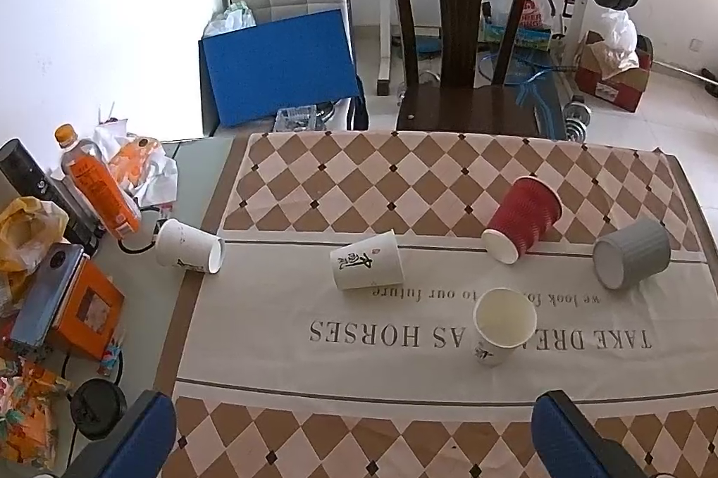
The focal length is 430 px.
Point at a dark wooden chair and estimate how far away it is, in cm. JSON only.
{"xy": [460, 36], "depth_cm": 118.7}
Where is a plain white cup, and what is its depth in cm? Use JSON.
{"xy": [190, 246], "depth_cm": 57.7}
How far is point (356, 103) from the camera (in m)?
1.344
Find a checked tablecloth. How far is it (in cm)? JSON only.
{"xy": [349, 466], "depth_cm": 46.0}
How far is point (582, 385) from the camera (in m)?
0.482
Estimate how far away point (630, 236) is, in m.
0.507
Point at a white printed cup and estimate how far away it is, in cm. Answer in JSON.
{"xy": [368, 262], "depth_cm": 53.7}
